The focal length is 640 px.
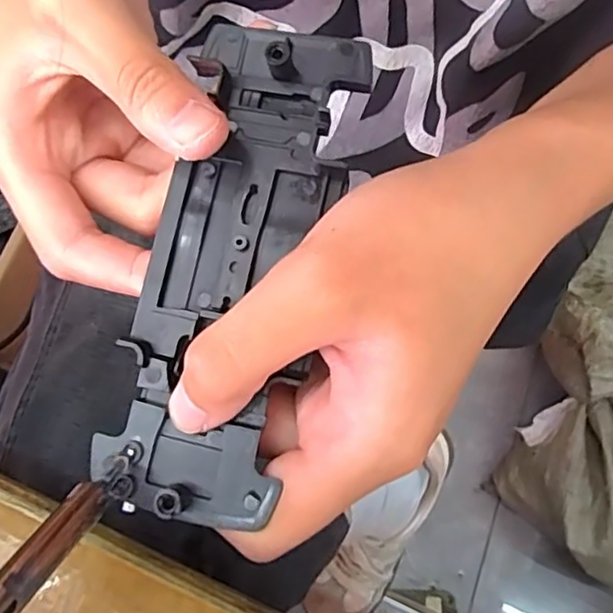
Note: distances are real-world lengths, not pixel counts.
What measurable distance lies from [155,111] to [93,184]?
39 mm

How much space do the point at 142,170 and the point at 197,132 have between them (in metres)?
0.04

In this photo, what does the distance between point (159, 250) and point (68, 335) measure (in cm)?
22.4

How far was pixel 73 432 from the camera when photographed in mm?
345

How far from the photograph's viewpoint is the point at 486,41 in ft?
0.79

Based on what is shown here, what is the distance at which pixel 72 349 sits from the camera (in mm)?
361

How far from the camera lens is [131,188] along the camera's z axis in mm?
177

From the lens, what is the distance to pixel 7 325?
57.1 cm

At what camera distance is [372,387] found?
141 millimetres

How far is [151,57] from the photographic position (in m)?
0.15

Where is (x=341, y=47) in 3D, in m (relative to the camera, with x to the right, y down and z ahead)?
(0.009, -0.069, 0.165)

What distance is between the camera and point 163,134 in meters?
0.15

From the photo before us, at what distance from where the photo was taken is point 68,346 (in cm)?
36.2

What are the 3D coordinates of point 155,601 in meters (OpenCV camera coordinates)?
(-0.035, 0.066, 0.147)

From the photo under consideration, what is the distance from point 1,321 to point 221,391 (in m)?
0.50

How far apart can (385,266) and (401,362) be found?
0.02 m

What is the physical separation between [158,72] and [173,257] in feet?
0.15

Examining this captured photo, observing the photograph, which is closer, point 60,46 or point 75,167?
point 60,46

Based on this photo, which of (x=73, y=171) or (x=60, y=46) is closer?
(x=60, y=46)

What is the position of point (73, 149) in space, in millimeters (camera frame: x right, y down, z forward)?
(-66, -45, 174)
